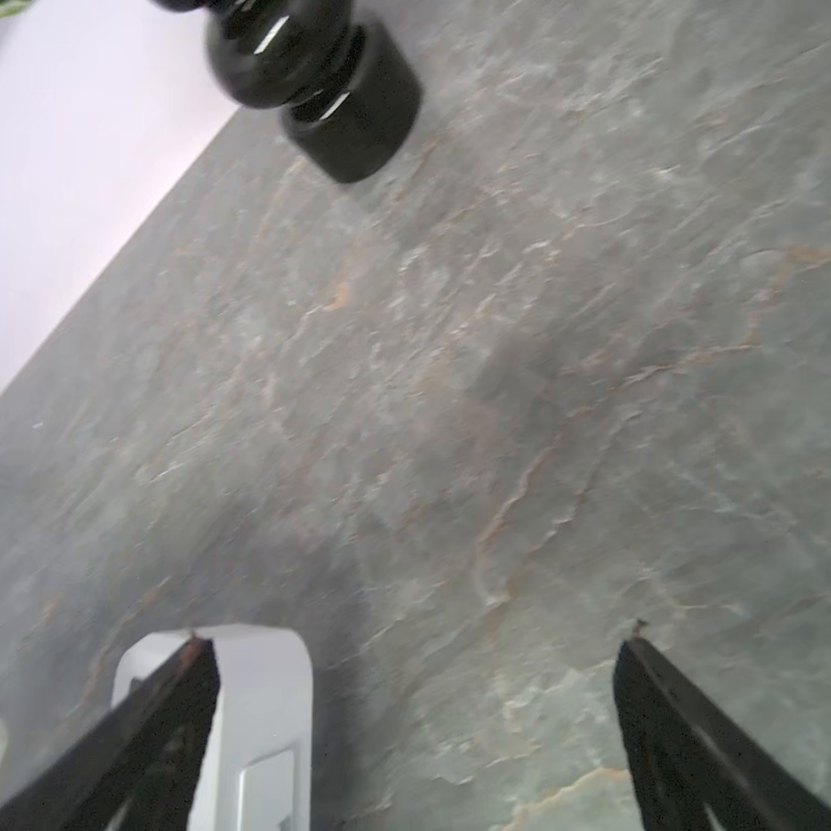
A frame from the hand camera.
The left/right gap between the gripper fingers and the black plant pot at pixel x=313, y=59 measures 0.06 m left.
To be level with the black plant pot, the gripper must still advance 0.24 m.
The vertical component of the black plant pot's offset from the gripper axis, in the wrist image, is 0.13 m up.
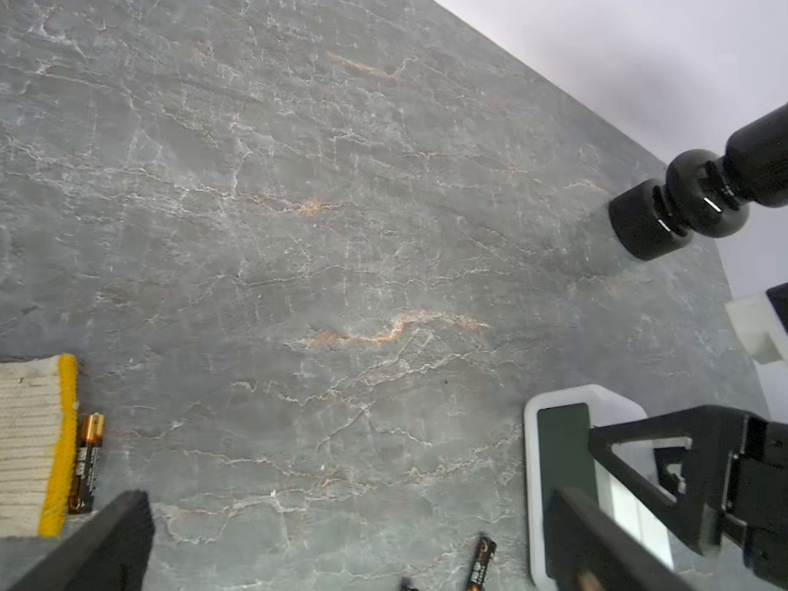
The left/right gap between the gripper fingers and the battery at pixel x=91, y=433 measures 0.13 m left.
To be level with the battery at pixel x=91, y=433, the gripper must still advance 0.09 m.
